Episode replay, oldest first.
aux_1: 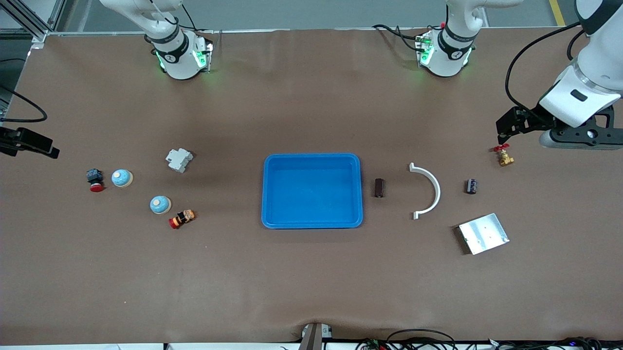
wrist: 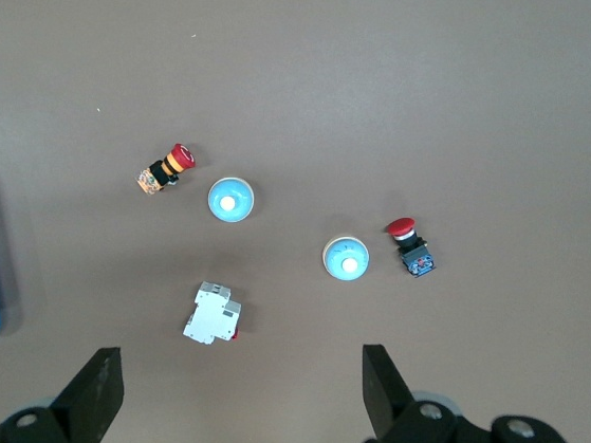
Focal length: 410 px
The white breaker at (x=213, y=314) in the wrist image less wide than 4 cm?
Nope.

